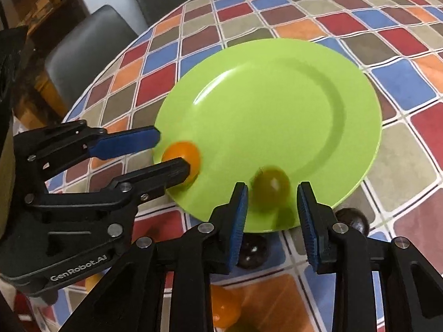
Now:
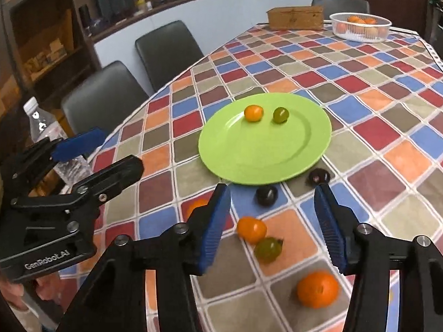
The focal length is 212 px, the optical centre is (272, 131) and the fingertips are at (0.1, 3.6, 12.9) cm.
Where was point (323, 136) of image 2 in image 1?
[367, 132]
